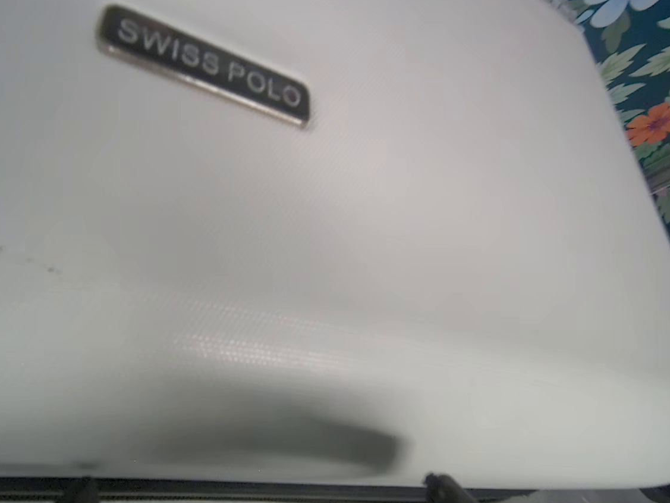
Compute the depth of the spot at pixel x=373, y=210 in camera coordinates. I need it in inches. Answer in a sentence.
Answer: Relative to the camera, the spot at pixel x=373, y=210 sits at a depth of 4.8 inches.
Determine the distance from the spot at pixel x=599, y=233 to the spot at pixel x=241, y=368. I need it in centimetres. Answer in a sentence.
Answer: The real-world distance between the spot at pixel x=599, y=233 and the spot at pixel x=241, y=368 is approximately 16.2 centimetres.
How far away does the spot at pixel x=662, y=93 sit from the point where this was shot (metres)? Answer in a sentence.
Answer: In this image, the depth of the spot at pixel x=662, y=93 is roughly 0.670 metres.
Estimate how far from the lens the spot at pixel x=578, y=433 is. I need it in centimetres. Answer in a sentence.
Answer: The depth of the spot at pixel x=578, y=433 is 14.0 centimetres.
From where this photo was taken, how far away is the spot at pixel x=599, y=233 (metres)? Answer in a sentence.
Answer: The z-distance from the camera to the spot at pixel x=599, y=233 is 0.183 metres.
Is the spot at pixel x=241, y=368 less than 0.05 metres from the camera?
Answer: nope
